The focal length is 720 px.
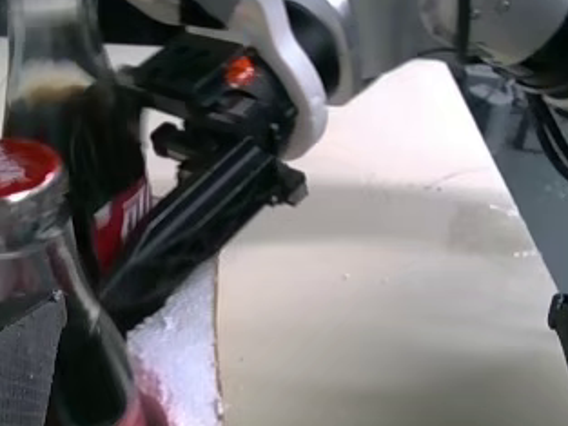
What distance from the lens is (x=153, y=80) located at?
0.860 feet

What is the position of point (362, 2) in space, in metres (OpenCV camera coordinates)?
(0.031, -0.086, 0.301)

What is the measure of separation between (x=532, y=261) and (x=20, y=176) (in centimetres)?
36.3

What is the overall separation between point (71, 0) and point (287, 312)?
0.217m

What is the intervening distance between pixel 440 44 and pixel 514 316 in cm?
16.1

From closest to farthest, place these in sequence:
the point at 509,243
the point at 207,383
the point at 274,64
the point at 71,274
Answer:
the point at 71,274, the point at 207,383, the point at 274,64, the point at 509,243

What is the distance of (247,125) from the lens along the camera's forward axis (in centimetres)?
25.4

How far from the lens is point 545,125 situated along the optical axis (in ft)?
1.268

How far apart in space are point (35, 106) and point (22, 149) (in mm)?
57

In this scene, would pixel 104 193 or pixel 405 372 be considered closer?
pixel 104 193

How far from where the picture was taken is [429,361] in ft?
1.185

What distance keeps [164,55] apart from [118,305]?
10.2 cm

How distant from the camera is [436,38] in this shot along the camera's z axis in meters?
0.324

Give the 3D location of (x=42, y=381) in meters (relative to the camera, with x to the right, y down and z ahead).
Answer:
(-0.031, 0.022, 0.090)

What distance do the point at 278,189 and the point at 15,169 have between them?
0.119 m

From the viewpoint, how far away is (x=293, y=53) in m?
0.270

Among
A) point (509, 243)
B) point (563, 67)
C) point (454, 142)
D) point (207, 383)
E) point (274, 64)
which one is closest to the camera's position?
point (207, 383)

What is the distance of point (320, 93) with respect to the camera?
277 mm

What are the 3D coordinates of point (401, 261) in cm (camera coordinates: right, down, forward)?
(7.0, 3.0, 43.3)

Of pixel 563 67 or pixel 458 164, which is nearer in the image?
pixel 563 67

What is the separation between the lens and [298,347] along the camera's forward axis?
36.1 cm

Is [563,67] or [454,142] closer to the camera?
[563,67]

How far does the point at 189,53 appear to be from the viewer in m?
0.271
